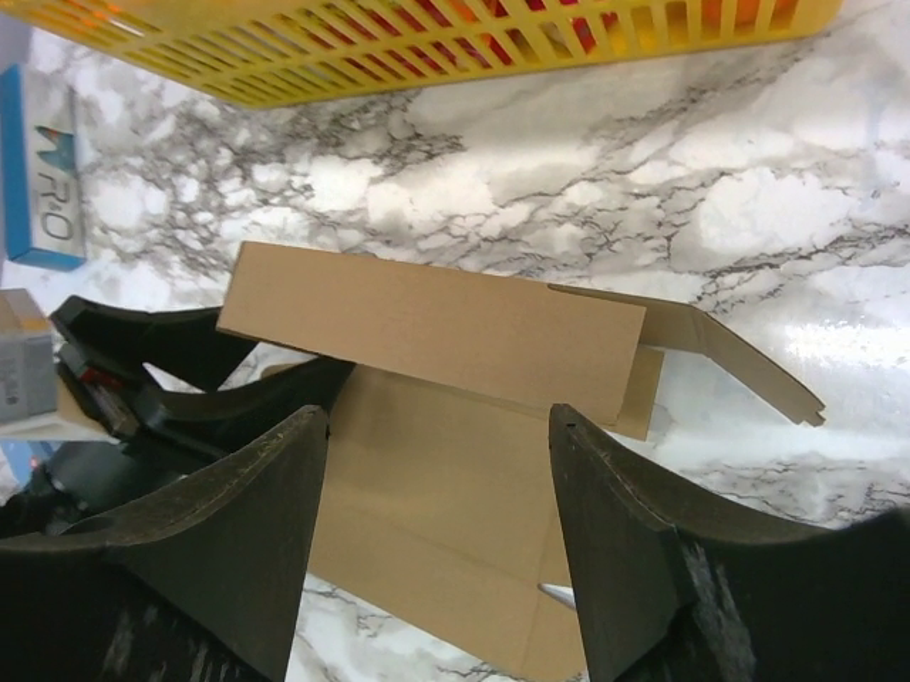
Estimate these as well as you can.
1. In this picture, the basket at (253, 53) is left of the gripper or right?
Left.
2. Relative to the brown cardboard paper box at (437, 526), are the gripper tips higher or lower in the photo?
Higher.
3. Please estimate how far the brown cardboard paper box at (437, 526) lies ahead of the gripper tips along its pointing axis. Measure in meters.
0.051m.
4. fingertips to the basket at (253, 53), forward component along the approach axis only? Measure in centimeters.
25.6cm.
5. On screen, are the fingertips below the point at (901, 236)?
Yes.
